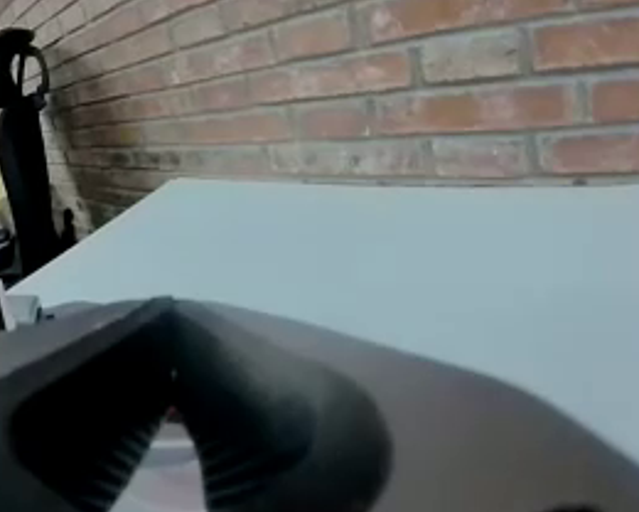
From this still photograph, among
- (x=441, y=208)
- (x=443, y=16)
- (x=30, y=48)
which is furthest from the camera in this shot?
(x=30, y=48)

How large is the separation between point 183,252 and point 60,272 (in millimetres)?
204

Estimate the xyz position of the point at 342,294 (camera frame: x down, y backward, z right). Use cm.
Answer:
(3.7, -39.0, 2.3)

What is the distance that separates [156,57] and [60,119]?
471 mm

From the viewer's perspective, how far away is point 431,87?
1.360 ft

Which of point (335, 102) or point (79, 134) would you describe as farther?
point (79, 134)

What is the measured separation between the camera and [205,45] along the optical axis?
1.576 ft

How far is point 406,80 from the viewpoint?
0.42 meters

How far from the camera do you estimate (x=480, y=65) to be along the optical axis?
37.8cm

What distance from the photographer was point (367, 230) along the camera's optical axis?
46.1 cm

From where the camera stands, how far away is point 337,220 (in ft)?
1.60

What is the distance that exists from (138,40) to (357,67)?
15.72 inches

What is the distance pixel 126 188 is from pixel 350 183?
56.7 centimetres

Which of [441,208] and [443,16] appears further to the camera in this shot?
[441,208]

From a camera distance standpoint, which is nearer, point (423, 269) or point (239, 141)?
point (423, 269)

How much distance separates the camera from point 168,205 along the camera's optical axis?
61.1 cm

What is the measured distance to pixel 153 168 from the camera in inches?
28.09

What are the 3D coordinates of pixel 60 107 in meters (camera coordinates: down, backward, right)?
(-0.350, -0.741, -0.655)

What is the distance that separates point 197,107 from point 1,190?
36.07 inches

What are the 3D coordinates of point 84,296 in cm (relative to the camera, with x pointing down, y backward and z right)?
(7.1, -43.7, -29.5)

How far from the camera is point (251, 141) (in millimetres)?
568

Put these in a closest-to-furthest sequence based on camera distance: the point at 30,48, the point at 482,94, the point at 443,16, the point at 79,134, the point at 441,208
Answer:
1. the point at 443,16
2. the point at 482,94
3. the point at 441,208
4. the point at 30,48
5. the point at 79,134

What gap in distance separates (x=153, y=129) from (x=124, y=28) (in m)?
0.21
